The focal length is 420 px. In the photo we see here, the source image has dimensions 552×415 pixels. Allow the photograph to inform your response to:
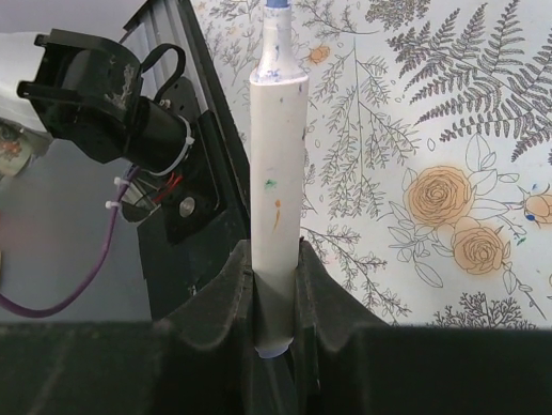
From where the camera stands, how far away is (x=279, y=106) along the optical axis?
0.090 m

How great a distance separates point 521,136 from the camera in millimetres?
234

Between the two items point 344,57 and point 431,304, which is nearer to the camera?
point 431,304

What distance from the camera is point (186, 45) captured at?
0.511 metres

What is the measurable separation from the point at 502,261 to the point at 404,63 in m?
0.158

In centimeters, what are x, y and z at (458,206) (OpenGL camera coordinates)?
(10.7, 0.0, -24.3)

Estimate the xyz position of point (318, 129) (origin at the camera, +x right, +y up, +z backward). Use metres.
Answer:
(0.034, 0.061, -0.329)

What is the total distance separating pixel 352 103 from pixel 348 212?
8.8 cm

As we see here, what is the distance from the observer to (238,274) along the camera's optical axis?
10.9 cm

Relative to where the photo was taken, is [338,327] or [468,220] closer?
[338,327]

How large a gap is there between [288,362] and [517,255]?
0.156 meters

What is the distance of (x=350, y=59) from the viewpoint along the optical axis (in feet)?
1.094

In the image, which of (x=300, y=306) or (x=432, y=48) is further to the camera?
(x=432, y=48)

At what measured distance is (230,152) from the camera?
39.5cm

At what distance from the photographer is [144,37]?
0.590 meters

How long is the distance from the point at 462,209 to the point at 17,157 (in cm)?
70.0

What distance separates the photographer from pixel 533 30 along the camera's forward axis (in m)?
0.250
